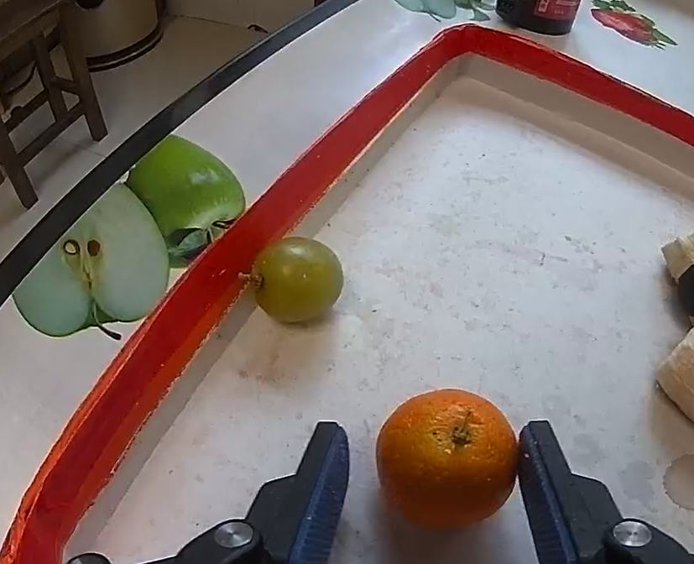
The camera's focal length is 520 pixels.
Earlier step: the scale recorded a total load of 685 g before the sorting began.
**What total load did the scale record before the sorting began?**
The scale recorded a total load of 685 g.

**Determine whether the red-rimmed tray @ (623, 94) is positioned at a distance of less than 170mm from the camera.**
nope

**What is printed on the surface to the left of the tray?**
Green apples, one cut open

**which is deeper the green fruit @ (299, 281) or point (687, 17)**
point (687, 17)

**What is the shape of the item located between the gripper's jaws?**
It is approximately round.

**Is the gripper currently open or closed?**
The gripper is open.

